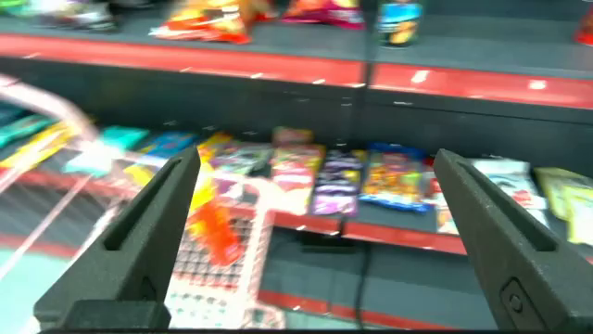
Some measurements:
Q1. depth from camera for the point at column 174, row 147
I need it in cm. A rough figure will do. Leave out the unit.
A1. 95

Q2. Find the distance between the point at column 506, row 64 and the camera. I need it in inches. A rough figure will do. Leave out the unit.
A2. 19

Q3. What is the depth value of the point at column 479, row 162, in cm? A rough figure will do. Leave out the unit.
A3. 81

